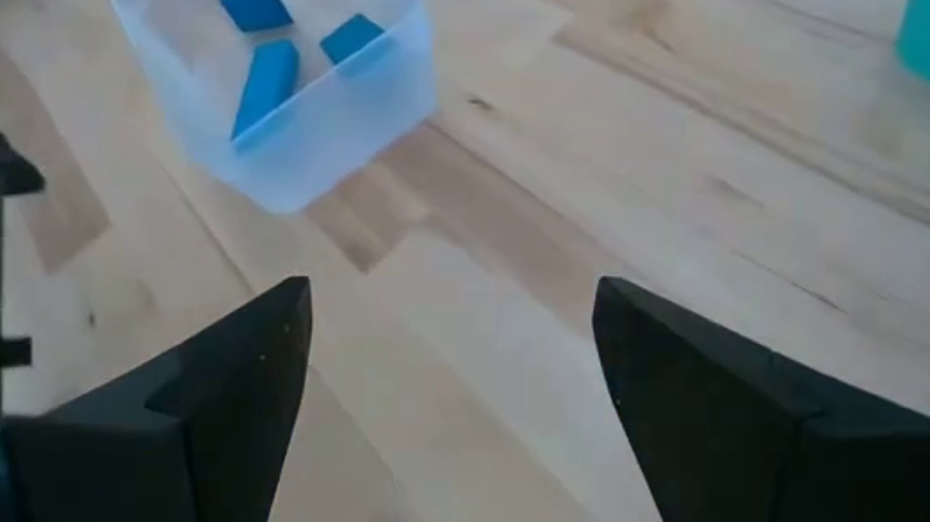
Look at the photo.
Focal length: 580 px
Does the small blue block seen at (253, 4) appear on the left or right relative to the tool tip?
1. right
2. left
2.
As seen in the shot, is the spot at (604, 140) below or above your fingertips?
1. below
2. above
2.
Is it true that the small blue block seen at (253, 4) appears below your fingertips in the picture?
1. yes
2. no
2.
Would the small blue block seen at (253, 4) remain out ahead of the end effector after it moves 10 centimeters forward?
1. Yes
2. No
1.
